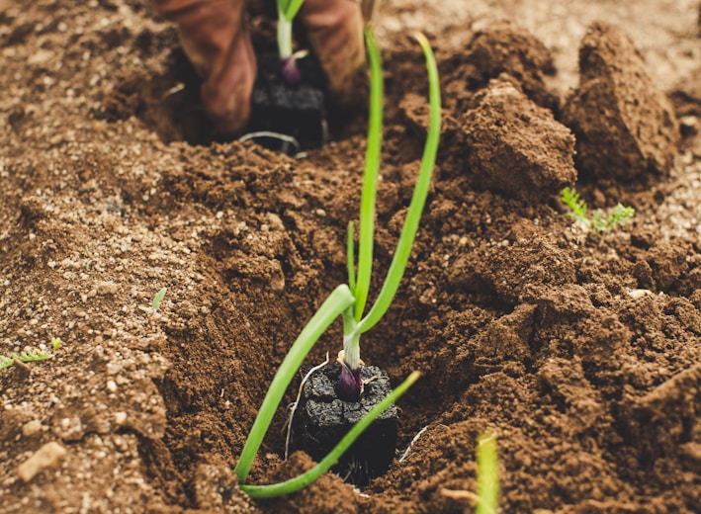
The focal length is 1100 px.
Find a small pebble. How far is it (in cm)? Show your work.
Pixel: (42, 461)
Edges: (18, 475), (62, 447)
Size in pixels = sqrt((62 - 18)**2 + (475 - 447)**2) = 52 px
Real size ~ 2.0 cm
Depth = focal length * real size / size in pixels = 1100 * 2.0 / 52 = 42.3 cm
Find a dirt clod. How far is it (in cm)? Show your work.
Pixel: (618, 110)
Edges: (596, 23), (636, 175)
Size in pixels = sqrt((636 - 596)**2 + (175 - 23)**2) = 157 px
Real size ~ 7.9 cm
Depth = focal length * real size / size in pixels = 1100 * 7.9 / 157 = 55.4 cm
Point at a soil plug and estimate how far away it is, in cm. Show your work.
Pixel: (340, 420)
Edges: (314, 372), (380, 474)
Size in pixels = sqrt((380 - 314)**2 + (474 - 372)**2) = 121 px
Real size ~ 5.1 cm
Depth = focal length * real size / size in pixels = 1100 * 5.1 / 121 = 46.4 cm
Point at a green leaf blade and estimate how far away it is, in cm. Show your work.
Pixel: (369, 175)
Edges: (359, 319), (371, 29)
Size in pixels = sqrt((371 - 359)**2 + (319 - 29)**2) = 290 px
Real size ~ 10.6 cm
Depth = focal length * real size / size in pixels = 1100 * 10.6 / 290 = 40.2 cm
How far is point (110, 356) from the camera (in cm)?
45.1
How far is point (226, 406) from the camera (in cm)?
47.5
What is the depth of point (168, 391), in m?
0.457
